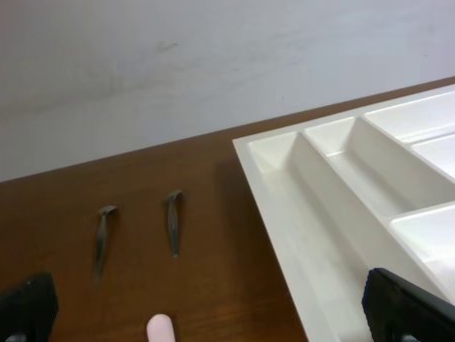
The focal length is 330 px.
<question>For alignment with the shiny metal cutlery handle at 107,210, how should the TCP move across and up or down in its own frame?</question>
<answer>Left 5.9 inches and down 7.1 inches.</answer>
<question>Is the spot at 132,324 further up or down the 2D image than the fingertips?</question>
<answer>Down.</answer>
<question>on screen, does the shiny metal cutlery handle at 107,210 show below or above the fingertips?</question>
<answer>Above.</answer>
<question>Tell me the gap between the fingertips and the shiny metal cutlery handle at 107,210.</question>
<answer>Approx. 15.7 inches.</answer>
